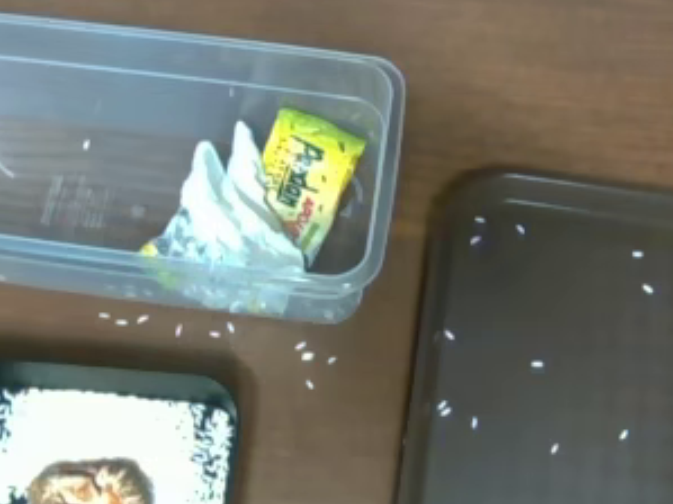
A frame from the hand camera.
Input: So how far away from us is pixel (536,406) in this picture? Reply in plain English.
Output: It's roughly 41.6 centimeters from the lens.
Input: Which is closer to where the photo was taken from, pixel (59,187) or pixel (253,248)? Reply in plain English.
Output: Pixel (253,248) is in front.
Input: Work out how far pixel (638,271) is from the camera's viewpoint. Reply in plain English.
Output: Its depth is about 44.6 centimeters.
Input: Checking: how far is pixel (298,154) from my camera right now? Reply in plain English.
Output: Its depth is about 45.1 centimeters.
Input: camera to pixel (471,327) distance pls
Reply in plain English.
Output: About 43.5 centimeters from the camera.
